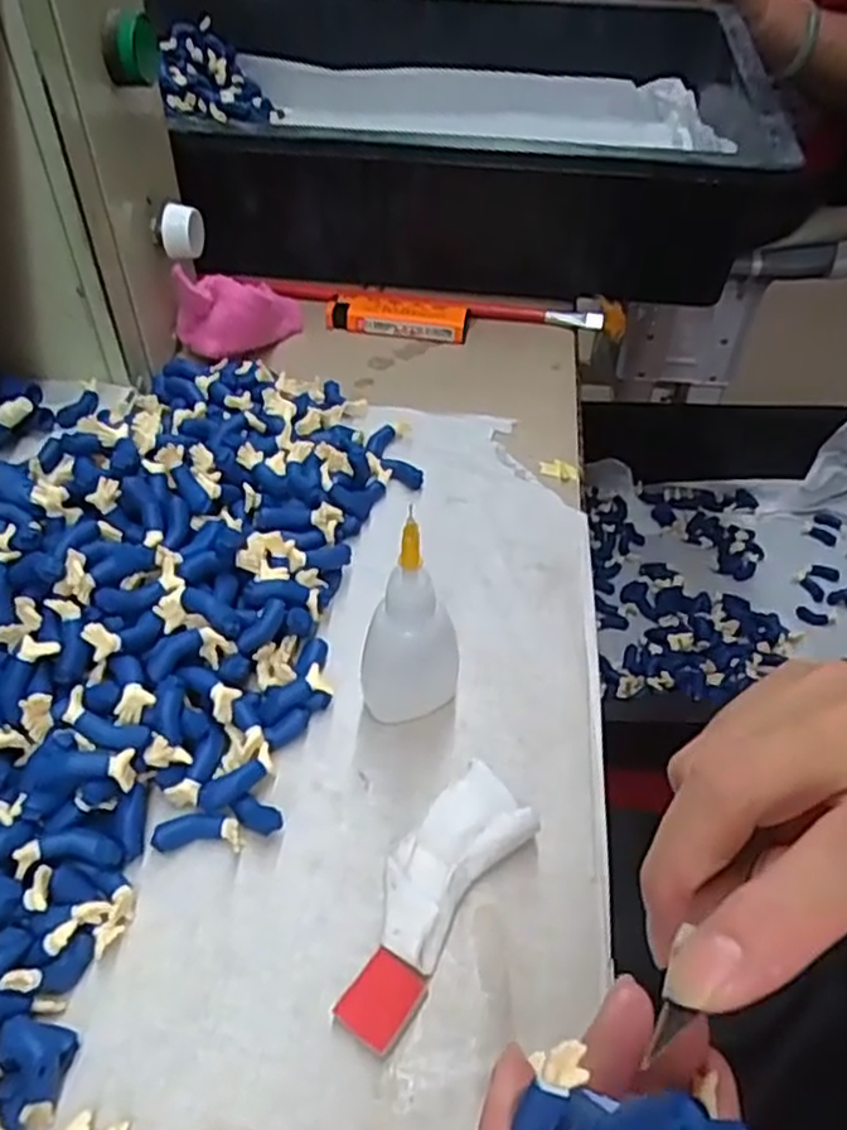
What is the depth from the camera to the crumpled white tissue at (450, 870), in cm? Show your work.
Edge pixels: (504, 785), (383, 948)
Physical size parallel to the image plane ≈ 6.3 cm
Apparent size = √((504 - 383)² + (948 - 785)²) = 203 px
Focal length ≈ 850 px
Depth = focal length · physical size / apparent size = 850 · 6.3 / 203 = 26.4 cm
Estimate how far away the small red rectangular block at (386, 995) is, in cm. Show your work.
Edge pixels: (409, 964), (355, 1038)
Physical size parallel to the image plane ≈ 2.6 cm
Apparent size = √((409 - 355)² + (1038 - 964)²) = 92 px
Depth = focal length · physical size / apparent size = 850 · 2.6 / 92 = 24.0 cm
